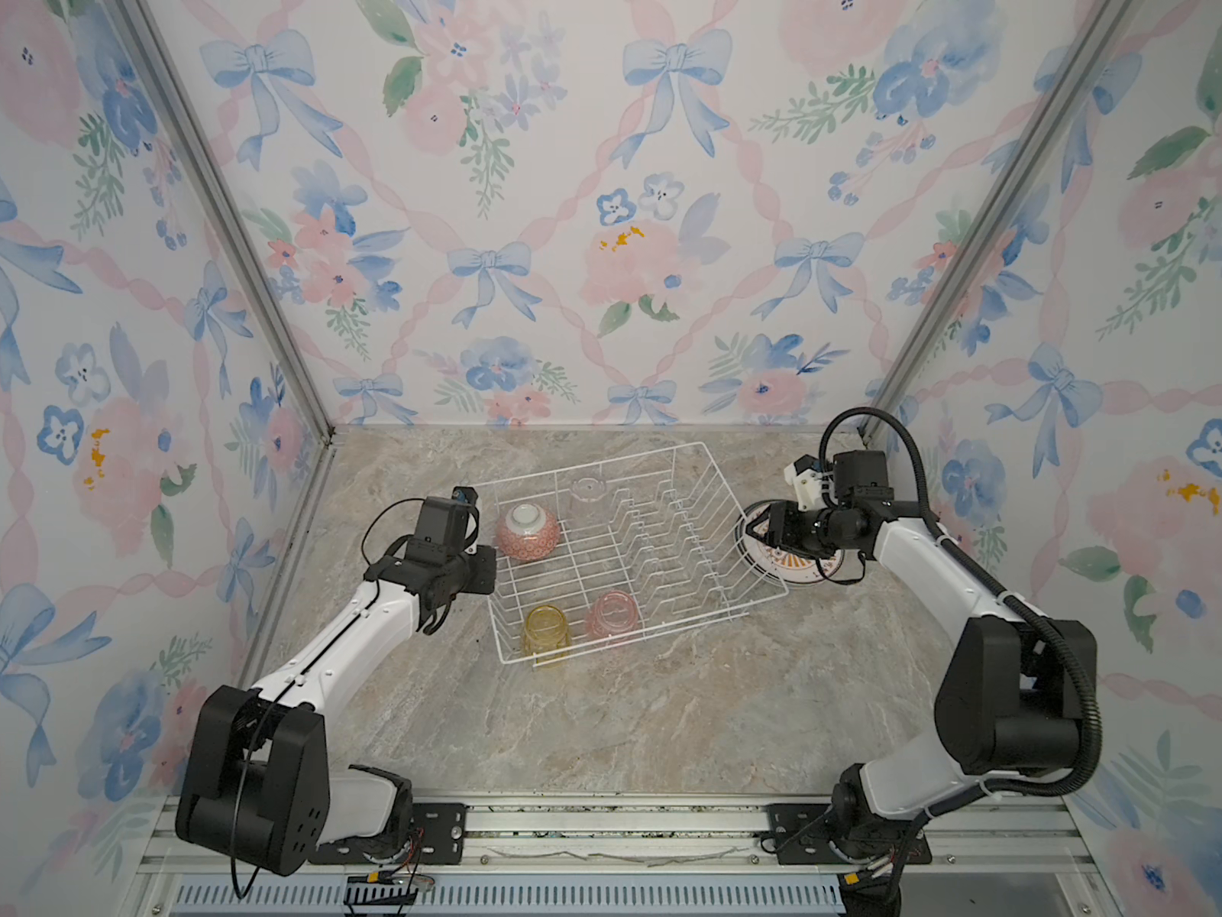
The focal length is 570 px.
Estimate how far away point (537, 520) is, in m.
0.988
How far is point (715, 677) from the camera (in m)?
0.894
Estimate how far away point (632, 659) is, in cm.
91.1
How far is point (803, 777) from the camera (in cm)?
80.5
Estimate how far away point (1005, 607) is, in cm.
49.3
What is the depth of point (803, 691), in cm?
88.2
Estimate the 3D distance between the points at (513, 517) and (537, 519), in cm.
4.1
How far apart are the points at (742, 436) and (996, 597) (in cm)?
74.6
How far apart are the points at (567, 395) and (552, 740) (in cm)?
67.3
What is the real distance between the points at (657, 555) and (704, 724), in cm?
29.7
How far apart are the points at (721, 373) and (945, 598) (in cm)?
71.0
